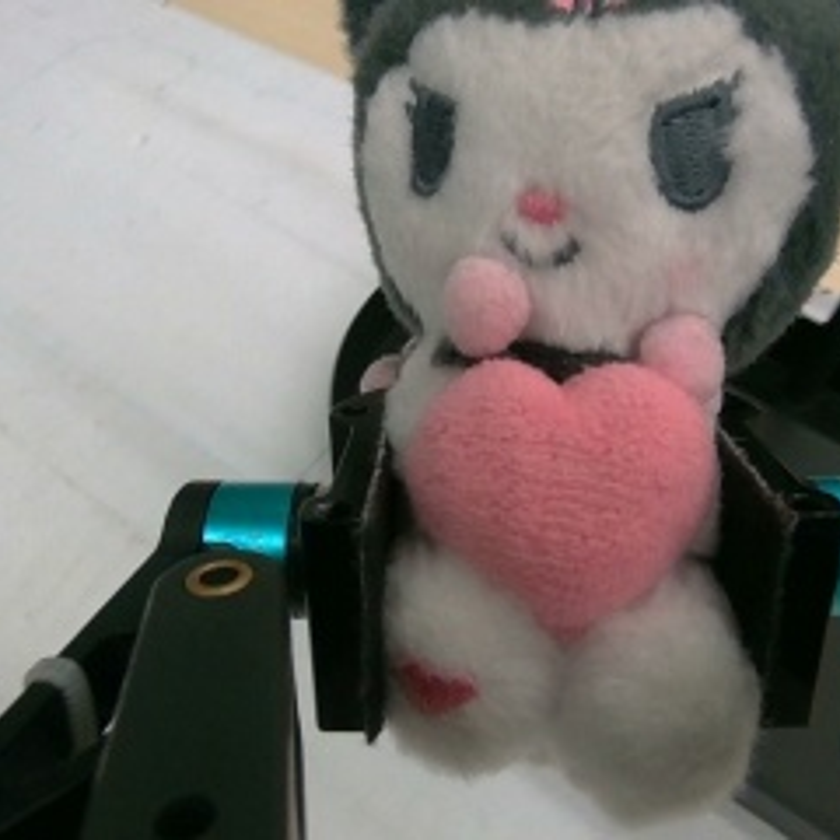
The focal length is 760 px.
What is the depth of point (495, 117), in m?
0.07
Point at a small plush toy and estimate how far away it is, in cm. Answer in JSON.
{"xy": [575, 351], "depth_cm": 7.9}
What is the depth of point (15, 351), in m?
0.31
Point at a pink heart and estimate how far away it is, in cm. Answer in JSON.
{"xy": [565, 488], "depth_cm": 7.2}
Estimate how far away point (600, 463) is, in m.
0.07
